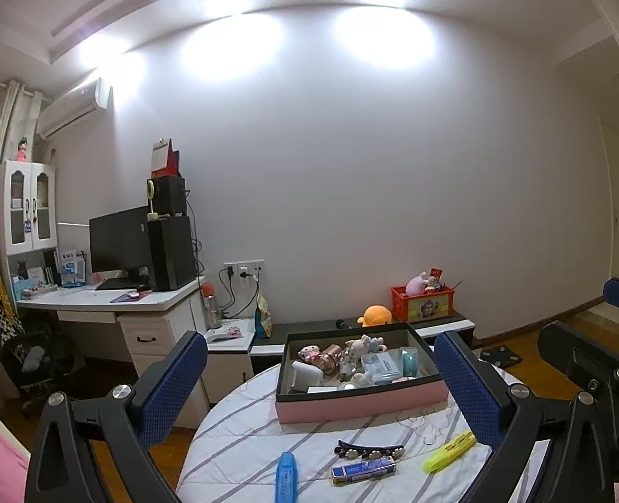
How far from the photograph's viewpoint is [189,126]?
145.3 centimetres

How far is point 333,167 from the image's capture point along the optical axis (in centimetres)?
149.1

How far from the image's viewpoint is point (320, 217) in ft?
4.99

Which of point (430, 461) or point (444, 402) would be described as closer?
point (430, 461)

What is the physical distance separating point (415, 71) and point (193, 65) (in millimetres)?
1468

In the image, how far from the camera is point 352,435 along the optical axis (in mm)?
327

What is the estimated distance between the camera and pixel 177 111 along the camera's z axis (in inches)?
56.70

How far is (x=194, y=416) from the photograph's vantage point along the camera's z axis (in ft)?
3.64

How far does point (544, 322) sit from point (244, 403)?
2.42 m

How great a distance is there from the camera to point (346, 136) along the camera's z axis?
1470 mm

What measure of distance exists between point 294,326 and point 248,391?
108.5cm

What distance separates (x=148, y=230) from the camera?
1.17 metres

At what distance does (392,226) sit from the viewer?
1532mm

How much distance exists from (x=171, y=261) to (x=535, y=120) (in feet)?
8.92

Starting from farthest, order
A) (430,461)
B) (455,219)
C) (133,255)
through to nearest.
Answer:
1. (455,219)
2. (133,255)
3. (430,461)

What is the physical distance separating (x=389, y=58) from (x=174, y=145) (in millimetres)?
1483

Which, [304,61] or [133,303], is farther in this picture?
[304,61]

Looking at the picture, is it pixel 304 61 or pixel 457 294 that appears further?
pixel 457 294

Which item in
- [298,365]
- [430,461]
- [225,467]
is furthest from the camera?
[298,365]

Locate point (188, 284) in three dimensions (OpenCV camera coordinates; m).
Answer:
(-0.639, 0.172, 1.342)

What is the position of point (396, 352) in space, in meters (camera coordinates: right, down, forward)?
(0.189, 0.221, 0.550)

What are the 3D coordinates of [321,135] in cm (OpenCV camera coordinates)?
(6.3, -66.3, 146.9)

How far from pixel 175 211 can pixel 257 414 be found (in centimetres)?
118.7
